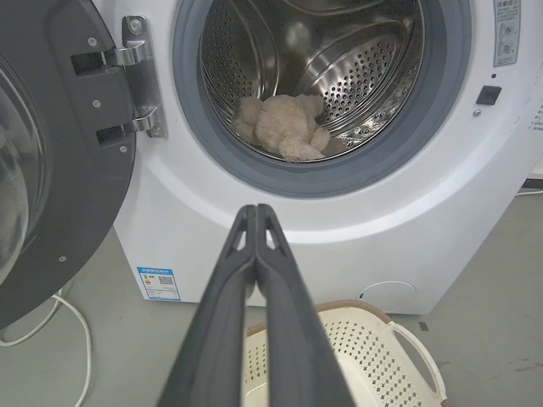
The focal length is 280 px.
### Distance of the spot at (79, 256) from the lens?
about 357 mm

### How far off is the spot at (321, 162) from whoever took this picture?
about 497 mm

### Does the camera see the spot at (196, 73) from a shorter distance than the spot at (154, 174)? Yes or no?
yes

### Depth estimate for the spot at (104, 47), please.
about 279 mm

